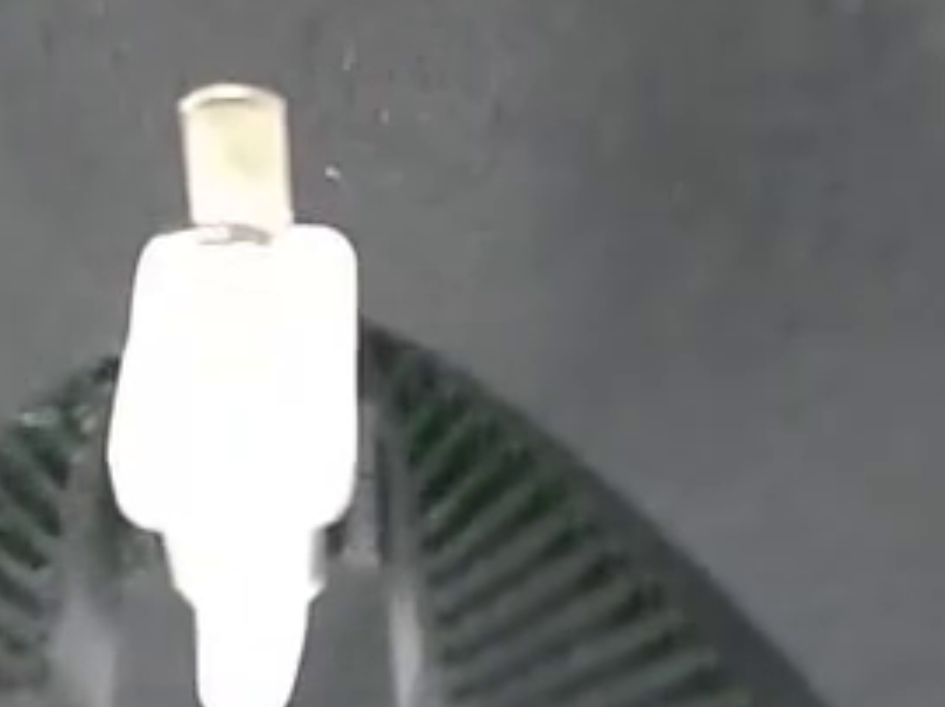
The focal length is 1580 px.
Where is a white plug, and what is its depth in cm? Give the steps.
Pixel: (232, 446)
Edges: (120, 387), (358, 428)
Size in pixels = sqrt((358 - 120)^2 + (428 - 387)^2) = 242 px
Real size: about 1.8 cm
Distance = focal length * real size / size in pixels = 1580 * 1.8 / 242 = 11.8 cm
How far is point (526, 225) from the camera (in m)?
0.18
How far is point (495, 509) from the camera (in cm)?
10.7
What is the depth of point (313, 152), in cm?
17.2
